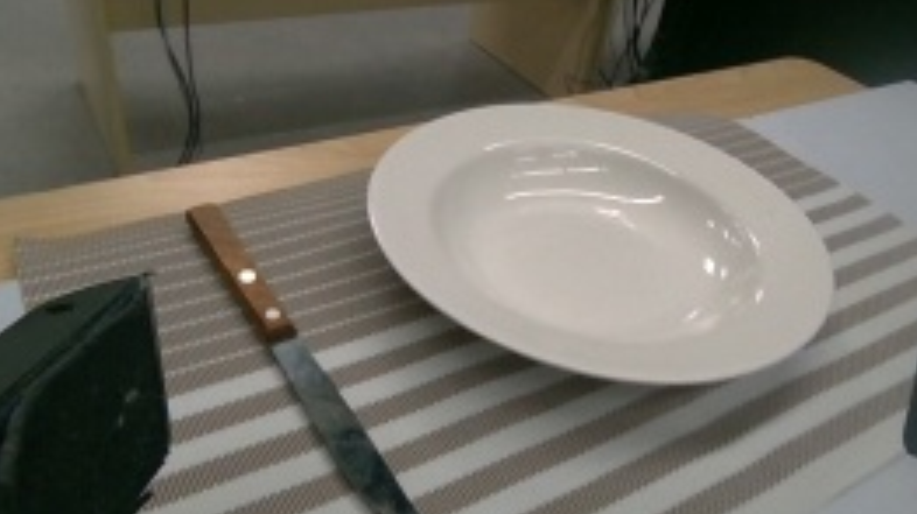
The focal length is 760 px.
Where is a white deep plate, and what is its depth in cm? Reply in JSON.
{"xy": [575, 229], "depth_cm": 38.9}
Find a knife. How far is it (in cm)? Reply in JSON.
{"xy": [365, 470], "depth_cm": 26.3}
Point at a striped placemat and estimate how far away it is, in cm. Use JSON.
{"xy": [596, 487], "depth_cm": 27.3}
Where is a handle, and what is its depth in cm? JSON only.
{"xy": [260, 305], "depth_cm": 31.4}
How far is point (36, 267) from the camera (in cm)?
33.5
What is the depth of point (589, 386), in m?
0.313
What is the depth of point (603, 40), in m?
1.914
